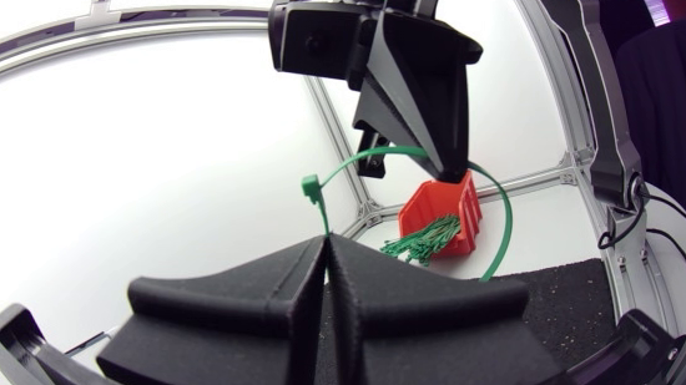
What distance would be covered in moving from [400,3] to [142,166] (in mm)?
591

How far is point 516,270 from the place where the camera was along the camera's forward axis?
41.7 centimetres

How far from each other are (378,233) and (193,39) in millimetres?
806

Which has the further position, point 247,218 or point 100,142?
point 247,218

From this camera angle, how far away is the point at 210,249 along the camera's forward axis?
591 mm

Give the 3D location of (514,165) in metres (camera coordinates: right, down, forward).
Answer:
(0.481, -0.065, 0.686)

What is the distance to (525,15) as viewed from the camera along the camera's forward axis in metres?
0.480

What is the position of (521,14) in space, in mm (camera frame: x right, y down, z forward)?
(452, -419, 488)

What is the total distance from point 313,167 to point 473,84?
1.780 ft

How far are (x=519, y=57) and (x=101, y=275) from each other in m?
1.075

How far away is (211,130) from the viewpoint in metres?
0.641

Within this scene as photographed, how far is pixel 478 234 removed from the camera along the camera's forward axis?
604mm

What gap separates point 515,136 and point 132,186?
3.073 ft

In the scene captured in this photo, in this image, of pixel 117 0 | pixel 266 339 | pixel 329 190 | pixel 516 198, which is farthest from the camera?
pixel 329 190

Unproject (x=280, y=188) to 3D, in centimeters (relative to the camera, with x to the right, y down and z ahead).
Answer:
(-17.6, -0.9, 77.7)

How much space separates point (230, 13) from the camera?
0.665 meters

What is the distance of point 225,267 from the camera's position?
2.000 feet

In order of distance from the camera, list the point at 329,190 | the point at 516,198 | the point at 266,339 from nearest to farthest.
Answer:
the point at 266,339
the point at 516,198
the point at 329,190

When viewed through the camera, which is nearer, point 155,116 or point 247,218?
point 155,116

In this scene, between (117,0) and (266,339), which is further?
(117,0)

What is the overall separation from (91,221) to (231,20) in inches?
26.14

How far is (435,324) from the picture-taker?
0.040m

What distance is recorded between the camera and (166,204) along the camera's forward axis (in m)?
0.529
